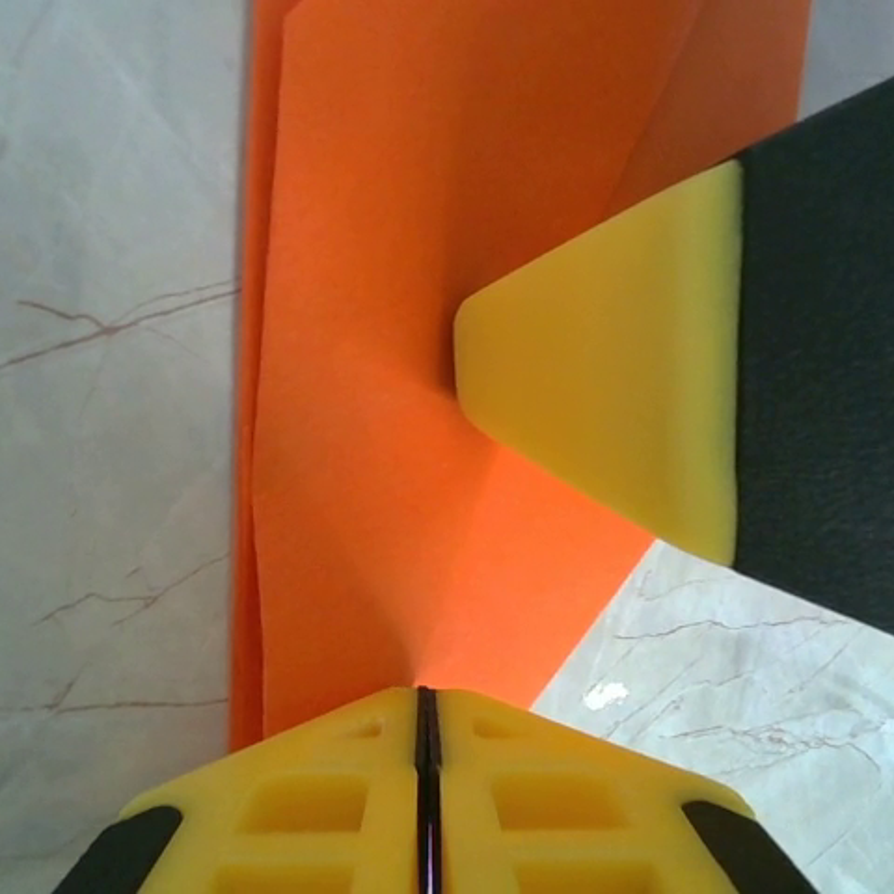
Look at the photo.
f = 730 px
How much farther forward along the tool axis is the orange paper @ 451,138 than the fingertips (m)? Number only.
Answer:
0.026
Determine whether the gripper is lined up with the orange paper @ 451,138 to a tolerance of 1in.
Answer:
nope
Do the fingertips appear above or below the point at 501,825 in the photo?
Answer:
above
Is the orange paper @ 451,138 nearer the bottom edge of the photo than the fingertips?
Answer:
nope
